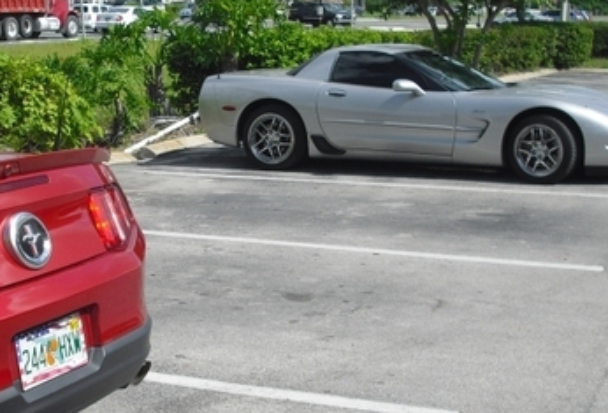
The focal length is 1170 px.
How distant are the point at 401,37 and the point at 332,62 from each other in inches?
487

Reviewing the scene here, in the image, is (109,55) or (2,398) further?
(109,55)

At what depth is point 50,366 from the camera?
4.16 m

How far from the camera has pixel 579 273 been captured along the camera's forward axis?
826 cm

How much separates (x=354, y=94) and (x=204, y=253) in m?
4.19

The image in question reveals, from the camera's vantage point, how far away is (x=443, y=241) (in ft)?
30.3

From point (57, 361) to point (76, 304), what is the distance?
0.22m

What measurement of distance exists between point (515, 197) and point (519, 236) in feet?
5.84

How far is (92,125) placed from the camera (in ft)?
41.5

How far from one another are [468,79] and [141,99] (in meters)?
4.03

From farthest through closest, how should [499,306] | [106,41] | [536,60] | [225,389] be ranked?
[536,60] → [106,41] → [499,306] → [225,389]

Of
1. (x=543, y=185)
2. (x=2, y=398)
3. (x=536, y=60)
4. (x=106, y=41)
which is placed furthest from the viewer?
(x=536, y=60)

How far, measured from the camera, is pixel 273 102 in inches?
500

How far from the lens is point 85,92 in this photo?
13.4 m

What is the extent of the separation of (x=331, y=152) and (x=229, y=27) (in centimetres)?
359

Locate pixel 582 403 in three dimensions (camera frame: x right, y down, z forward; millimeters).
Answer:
(1304, 923, 5591)

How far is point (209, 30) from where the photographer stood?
1581 centimetres

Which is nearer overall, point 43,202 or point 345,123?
point 43,202

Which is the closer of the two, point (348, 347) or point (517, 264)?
point (348, 347)

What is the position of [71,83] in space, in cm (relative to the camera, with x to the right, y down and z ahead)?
(-259, -137, 1290)

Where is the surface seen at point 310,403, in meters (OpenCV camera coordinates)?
(0.03, 0.93, 5.53)

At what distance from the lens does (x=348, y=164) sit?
43.7ft

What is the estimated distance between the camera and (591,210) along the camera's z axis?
1062 centimetres
